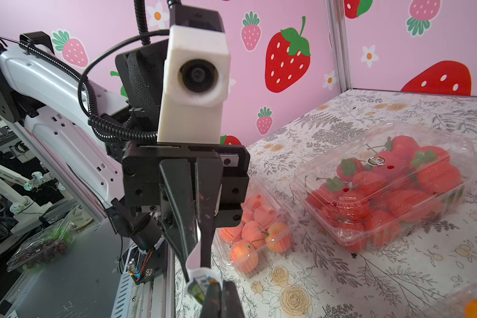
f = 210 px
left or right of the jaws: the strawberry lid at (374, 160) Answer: right
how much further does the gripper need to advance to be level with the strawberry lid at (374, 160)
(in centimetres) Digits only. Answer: 20.8
